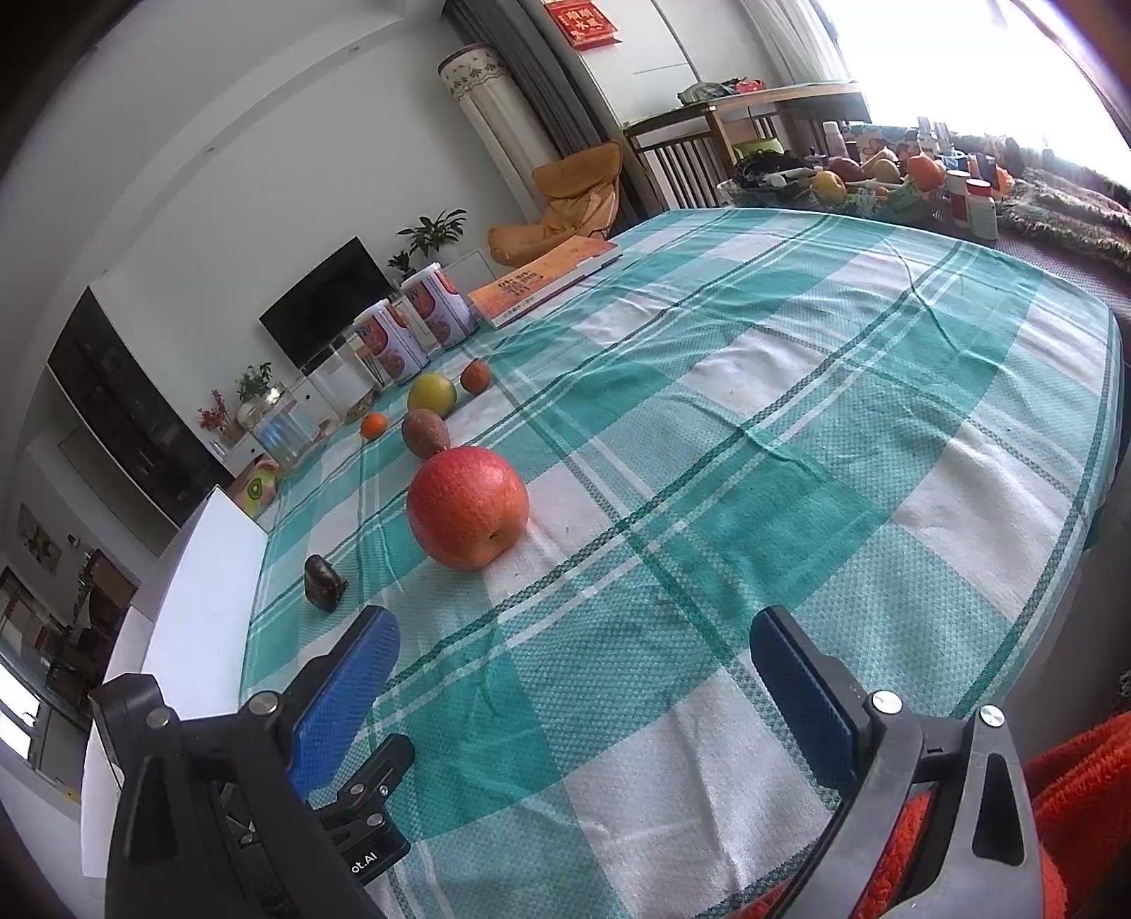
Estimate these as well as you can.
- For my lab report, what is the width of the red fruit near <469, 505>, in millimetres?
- around 65 mm
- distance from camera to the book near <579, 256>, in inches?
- around 21.8 in
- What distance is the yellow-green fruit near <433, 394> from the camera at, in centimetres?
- around 40.2 cm
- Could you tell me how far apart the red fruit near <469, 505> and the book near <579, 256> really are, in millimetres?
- around 481 mm
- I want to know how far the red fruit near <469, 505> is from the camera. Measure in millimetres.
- around 211 mm
